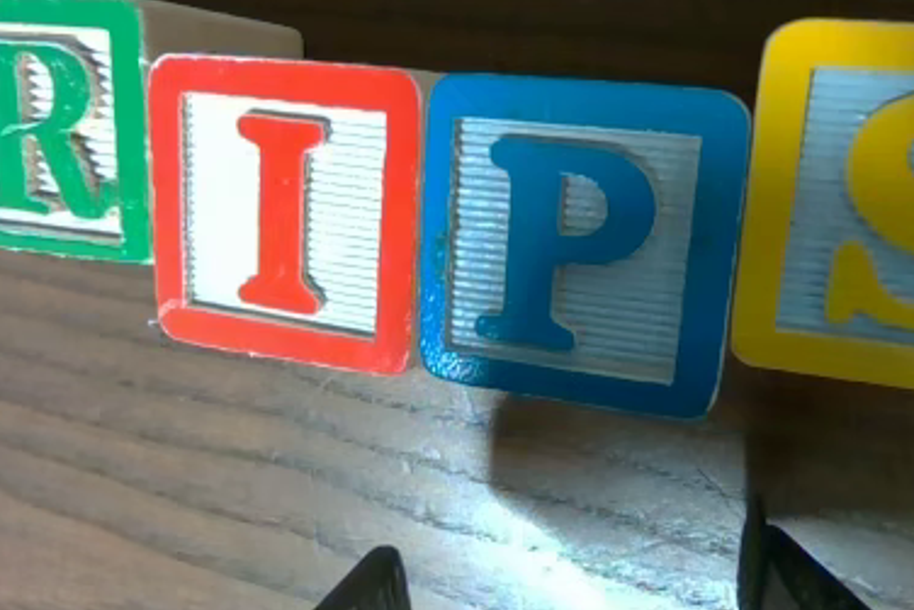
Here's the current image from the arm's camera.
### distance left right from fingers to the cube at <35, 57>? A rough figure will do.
Left: 2 in.

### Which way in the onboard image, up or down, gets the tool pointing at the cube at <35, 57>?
Up.

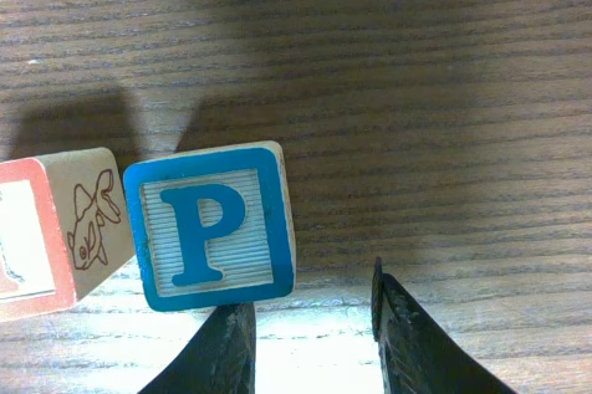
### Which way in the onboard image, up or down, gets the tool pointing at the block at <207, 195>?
Up.

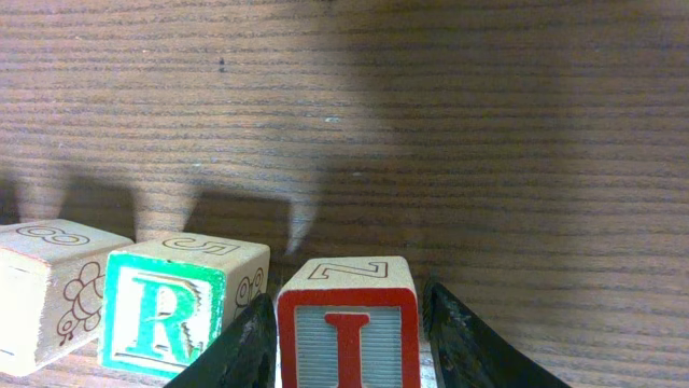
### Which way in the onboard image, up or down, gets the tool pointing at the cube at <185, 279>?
Up.

